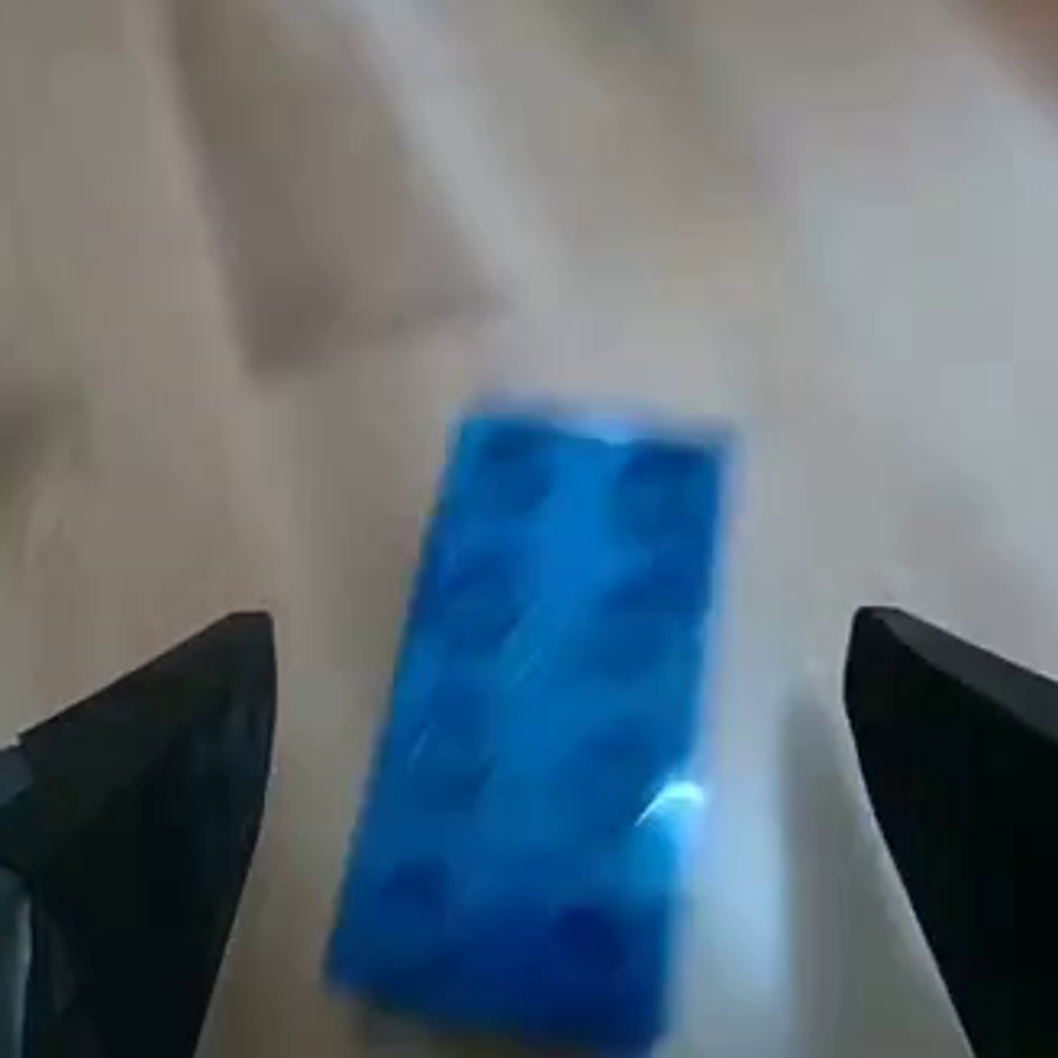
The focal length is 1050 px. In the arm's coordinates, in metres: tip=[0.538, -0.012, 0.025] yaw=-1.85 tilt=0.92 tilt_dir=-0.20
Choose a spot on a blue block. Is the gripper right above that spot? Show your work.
Blue block: at (533, 798)
Going straight down, the gripper lands at: (558, 660)
Gap right in the picture ≈ -0.003 m
Gap up in the picture ≈ -0.014 m
Picture right, in the arm's axes = (cos(yaw), sin(yaw)) = (cos(-1.85), sin(-1.85)) = (-0.276, -0.961)
Picture up, in the arm's axes = (-sin(yaw), cos(yaw)) = (0.961, -0.276)
Move = gap right × picture right + gap up × picture up = -0.003 × (-0.276, -0.961) + (-0.014) × (0.961, -0.276) = (-0.013, 0.007) m
Goal = tip + move = (0.538, -0.012) + (-0.013, 0.007) = (0.525, -0.005) m
Distance to move = √((-0.013)² + 0.007²) = 0.015 m
Lined up (within 0.02 m)? 0.015 < 0.02, so yes
